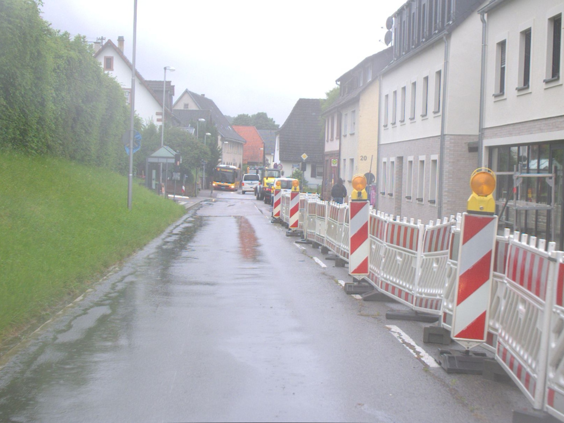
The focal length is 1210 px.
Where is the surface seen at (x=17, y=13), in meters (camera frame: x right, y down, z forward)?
(-6.44, -4.79, 29.29)

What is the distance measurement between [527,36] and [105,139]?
27.5 meters

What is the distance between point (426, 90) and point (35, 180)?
69.7ft

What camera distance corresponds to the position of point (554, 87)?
2560cm

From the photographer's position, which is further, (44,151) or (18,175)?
(44,151)

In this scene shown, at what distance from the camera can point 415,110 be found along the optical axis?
155ft

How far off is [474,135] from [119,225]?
14.5 meters

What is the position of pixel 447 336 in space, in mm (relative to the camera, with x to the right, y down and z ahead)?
(1340, 1010, 9820)

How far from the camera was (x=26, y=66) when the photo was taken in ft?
101

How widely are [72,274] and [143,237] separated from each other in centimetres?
1203

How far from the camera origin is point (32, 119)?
33.5 metres

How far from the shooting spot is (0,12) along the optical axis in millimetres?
27130

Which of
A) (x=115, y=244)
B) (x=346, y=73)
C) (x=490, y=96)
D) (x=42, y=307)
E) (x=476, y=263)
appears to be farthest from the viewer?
(x=490, y=96)

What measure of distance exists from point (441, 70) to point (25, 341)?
101 ft

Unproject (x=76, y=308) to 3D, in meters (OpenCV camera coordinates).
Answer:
(-2.70, 1.26, 15.82)

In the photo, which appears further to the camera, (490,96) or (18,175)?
(490,96)

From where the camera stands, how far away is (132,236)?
25.4 metres

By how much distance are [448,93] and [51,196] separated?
1879 centimetres

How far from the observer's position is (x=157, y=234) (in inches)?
1240

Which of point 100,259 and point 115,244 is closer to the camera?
point 100,259

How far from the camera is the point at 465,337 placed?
989cm

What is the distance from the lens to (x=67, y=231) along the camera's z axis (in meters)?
20.3

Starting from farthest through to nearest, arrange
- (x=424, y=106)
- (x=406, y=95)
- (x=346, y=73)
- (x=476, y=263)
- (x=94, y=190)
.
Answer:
(x=406, y=95) → (x=424, y=106) → (x=94, y=190) → (x=346, y=73) → (x=476, y=263)
